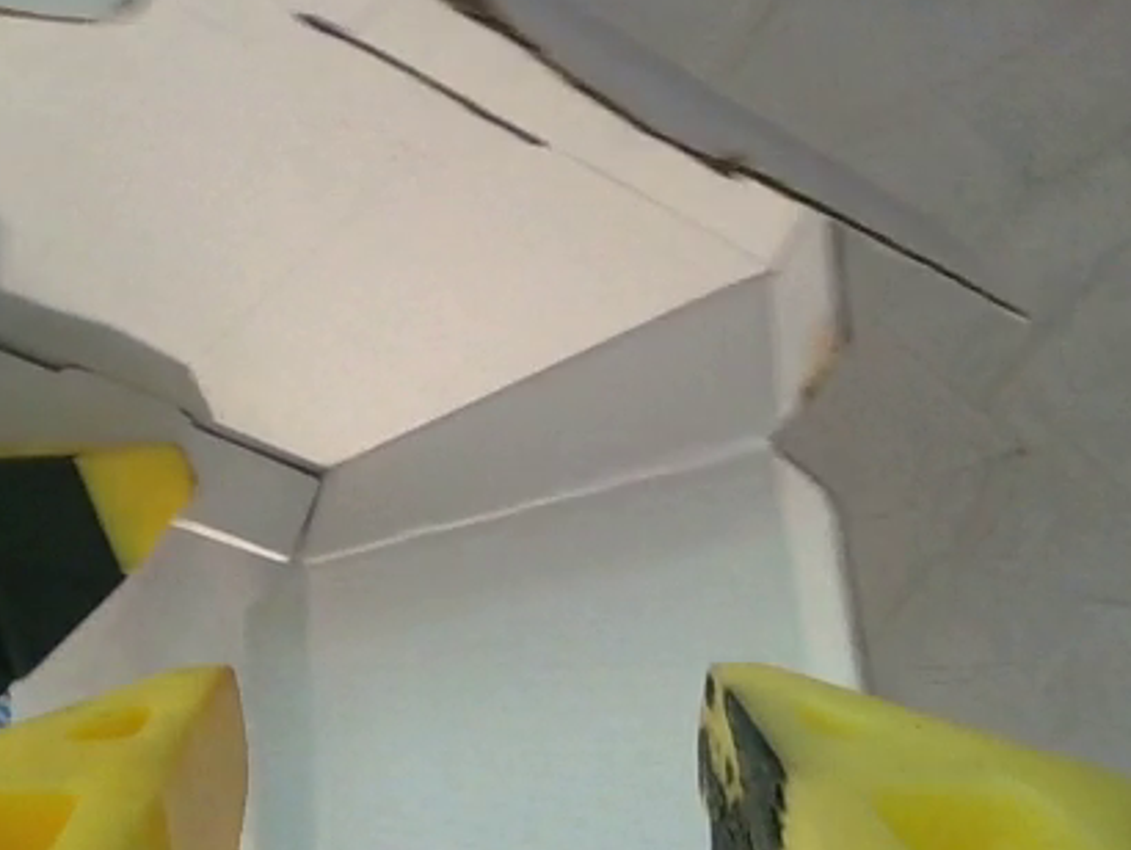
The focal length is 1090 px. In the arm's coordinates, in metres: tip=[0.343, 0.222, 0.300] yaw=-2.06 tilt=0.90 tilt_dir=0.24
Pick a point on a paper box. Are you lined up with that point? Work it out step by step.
Paper box: pixel (238, 169)
Spot straight below the gripper: (1112, 554)
Gap right in the picture ~ -0.084 m
Gap up in the picture ~ 0.075 m
Picture right, in the arm's axes = (cos(yaw), sin(yaw)) = (cos(-2.06), sin(-2.06)) = (-0.470, -0.883)
Picture up, in the arm's axes = (-sin(yaw), cos(yaw)) = (0.883, -0.470)
Move = gap right * picture right + gap up * picture up = -0.084 * (-0.470, -0.883) + 0.075 * (0.883, -0.470) = (0.106, 0.039) m
Goal = tip + move = (0.343, 0.222) + (0.106, 0.039) = (0.449, 0.261) m
Length of the move = sqrt(0.106**2 + 0.039**2) = 0.113 m
Lined up (within 0.02 m)? 0.113 >= 0.02, so no
